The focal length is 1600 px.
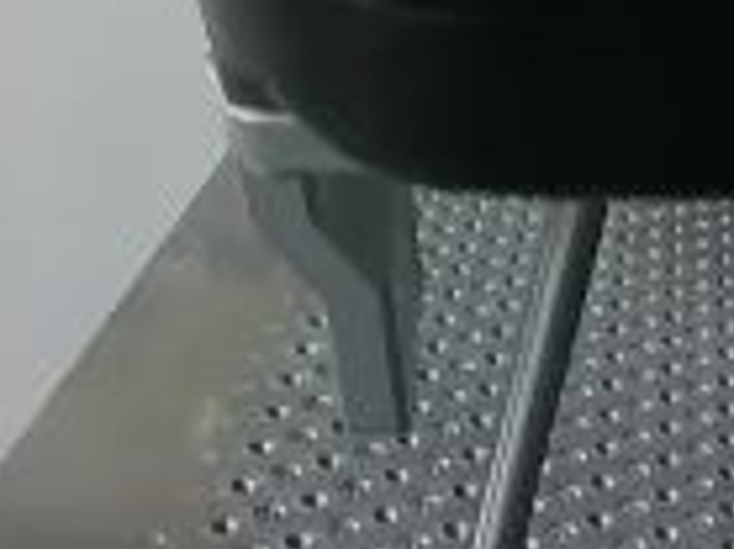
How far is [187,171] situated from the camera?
4.507ft

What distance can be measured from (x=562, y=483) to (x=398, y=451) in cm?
5.0

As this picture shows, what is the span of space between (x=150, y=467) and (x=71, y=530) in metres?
0.036

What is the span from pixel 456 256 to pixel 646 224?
0.098 m

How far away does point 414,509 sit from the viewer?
0.450 meters

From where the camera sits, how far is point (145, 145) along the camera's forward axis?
1.368 meters

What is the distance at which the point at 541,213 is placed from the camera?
0.642m

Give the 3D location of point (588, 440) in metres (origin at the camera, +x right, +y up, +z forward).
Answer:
(0.069, -0.052, 0.495)

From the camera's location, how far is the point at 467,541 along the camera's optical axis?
44.2 centimetres

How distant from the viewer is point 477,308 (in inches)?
22.18

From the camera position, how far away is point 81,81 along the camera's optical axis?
135.2cm

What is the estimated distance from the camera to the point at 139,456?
45.7 cm

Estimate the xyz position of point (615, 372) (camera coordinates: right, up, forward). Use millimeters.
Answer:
(84, -33, 537)

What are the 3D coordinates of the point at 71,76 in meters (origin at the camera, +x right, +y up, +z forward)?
(-0.237, 0.160, 1.352)

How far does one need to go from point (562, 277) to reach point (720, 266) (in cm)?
32.1

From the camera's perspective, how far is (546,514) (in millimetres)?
458

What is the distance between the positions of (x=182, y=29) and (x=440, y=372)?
2.760ft

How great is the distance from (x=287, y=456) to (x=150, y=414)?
0.042 metres
